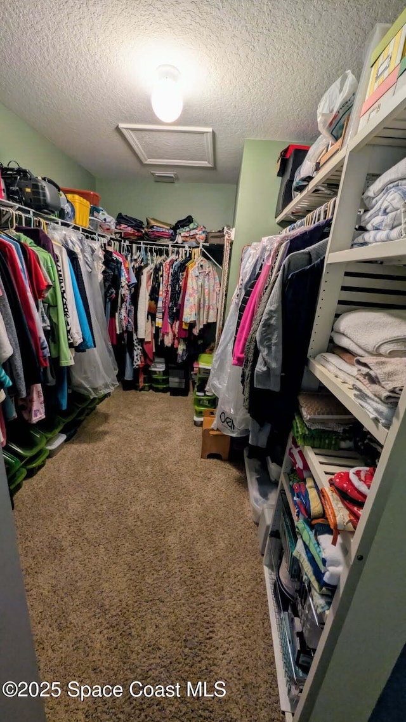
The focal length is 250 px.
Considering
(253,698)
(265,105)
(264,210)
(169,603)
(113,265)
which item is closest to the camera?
(253,698)

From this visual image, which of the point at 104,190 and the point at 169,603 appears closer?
the point at 169,603

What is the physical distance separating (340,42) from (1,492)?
83.0 inches

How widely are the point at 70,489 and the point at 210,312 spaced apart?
203 cm

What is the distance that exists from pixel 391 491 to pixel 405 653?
35.6 inches

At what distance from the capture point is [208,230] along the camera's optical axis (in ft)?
10.5

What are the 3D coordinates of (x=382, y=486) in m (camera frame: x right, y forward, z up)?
(0.35, 0.50, -0.25)

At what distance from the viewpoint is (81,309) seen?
1774 millimetres

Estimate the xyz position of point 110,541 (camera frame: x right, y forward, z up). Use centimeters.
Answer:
(-50, 134, -96)

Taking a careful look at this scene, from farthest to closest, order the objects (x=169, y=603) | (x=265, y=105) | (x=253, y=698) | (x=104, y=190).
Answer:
1. (x=104, y=190)
2. (x=265, y=105)
3. (x=169, y=603)
4. (x=253, y=698)

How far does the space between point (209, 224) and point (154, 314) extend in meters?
1.38

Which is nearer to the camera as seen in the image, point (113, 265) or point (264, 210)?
point (264, 210)

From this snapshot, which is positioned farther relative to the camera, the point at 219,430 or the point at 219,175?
the point at 219,175

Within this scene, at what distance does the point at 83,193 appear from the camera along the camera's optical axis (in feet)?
7.63

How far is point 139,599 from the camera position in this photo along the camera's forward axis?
111 cm

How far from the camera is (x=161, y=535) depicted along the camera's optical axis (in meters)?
1.39

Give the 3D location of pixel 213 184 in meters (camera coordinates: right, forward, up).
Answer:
(0.12, 2.99, 2.10)

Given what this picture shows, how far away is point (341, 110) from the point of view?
896 millimetres

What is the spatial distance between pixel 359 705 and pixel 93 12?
8.48 feet

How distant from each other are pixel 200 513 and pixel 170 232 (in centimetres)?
275

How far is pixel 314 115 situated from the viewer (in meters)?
1.61

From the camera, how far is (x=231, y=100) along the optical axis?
154 centimetres

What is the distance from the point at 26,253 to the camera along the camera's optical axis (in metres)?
1.39
